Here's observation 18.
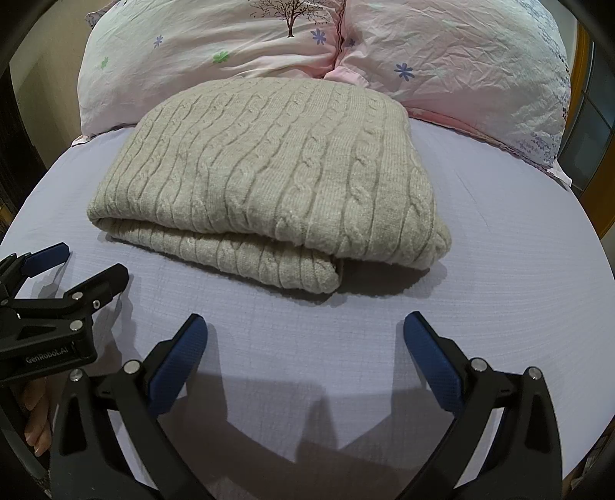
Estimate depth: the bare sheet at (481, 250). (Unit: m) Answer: 0.139 m
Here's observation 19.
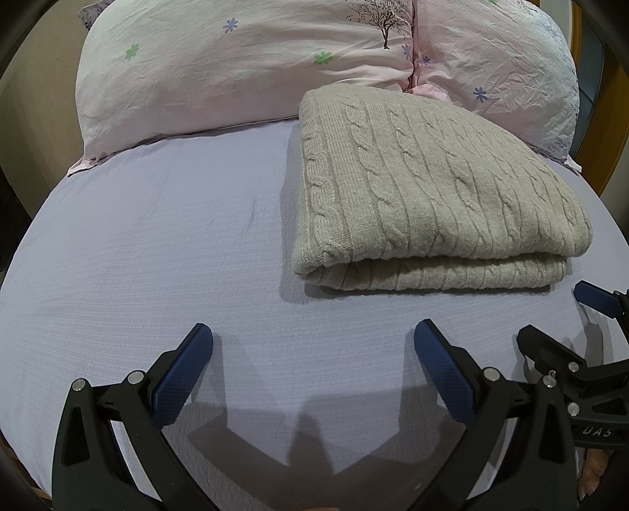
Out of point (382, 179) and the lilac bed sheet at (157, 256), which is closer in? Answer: point (382, 179)
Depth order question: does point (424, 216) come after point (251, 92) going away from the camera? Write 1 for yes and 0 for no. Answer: 0
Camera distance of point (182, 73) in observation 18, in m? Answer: 0.227 m
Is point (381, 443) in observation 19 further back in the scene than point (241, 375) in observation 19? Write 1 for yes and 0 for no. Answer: 0
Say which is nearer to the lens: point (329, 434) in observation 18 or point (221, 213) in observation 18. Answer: point (329, 434) in observation 18
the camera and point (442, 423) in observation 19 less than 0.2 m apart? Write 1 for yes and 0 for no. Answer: 1
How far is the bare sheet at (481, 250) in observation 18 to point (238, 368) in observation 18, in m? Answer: 0.173 m
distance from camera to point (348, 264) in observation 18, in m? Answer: 0.132 m
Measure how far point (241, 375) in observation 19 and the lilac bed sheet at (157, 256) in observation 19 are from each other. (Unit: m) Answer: 0.114 m
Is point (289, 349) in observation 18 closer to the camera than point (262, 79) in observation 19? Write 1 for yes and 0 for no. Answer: 1
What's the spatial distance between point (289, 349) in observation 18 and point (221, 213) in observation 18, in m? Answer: 0.073 m
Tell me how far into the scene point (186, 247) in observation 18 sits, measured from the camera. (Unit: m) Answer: 0.123 m
